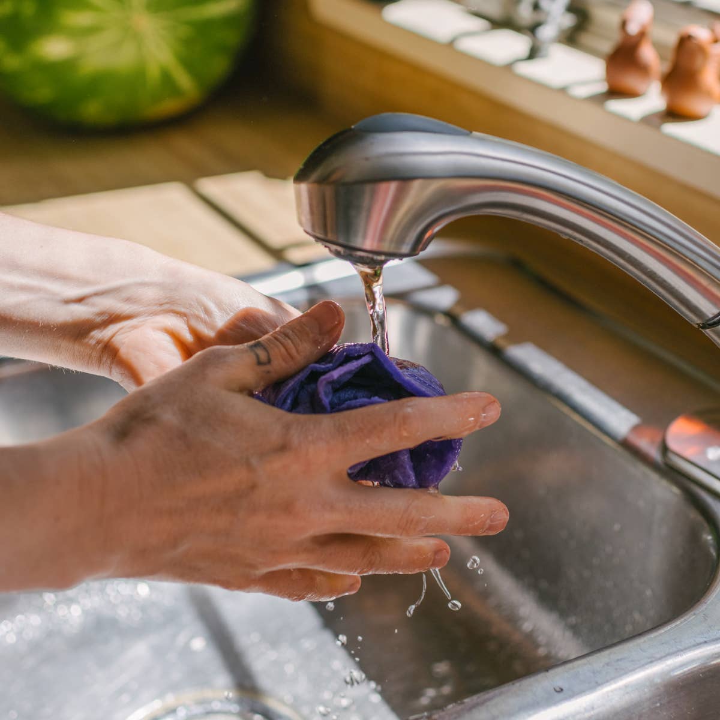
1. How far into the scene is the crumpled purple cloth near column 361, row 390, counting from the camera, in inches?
Close to 21.6 inches.
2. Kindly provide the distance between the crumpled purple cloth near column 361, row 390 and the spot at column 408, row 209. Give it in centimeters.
Close to 8.6 centimeters.
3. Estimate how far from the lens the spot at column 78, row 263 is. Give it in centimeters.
It's 69.4 centimeters away.
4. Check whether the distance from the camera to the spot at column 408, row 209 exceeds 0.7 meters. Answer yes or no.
No.
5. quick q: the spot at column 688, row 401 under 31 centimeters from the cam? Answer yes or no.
No.
